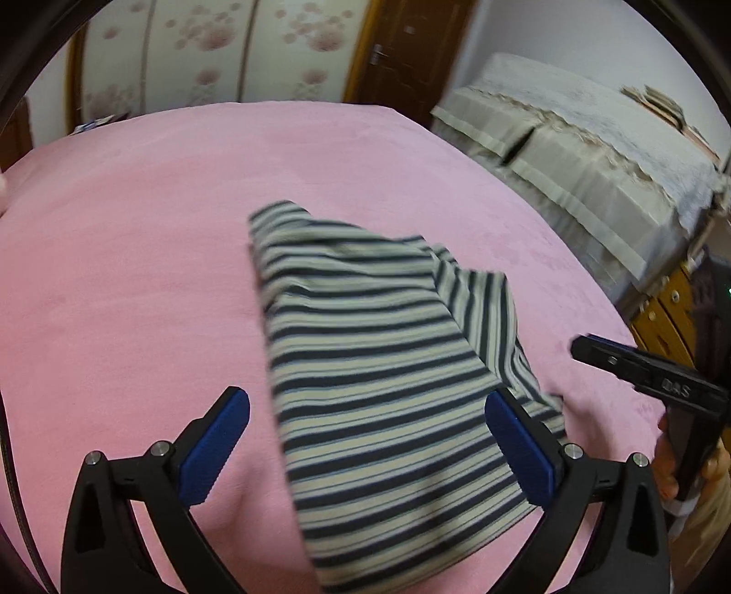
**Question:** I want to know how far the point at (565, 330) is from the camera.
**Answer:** 11.8 in.

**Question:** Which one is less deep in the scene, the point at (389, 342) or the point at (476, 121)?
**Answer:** The point at (389, 342).

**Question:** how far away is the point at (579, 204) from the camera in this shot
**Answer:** 31.2 in.

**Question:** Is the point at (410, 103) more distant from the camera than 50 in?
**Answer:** Yes.

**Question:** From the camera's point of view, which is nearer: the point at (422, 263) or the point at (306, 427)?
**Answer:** The point at (306, 427).

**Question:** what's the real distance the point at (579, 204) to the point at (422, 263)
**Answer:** 39.4 in.

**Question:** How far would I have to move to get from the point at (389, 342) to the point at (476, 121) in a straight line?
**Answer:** 62.1 in.

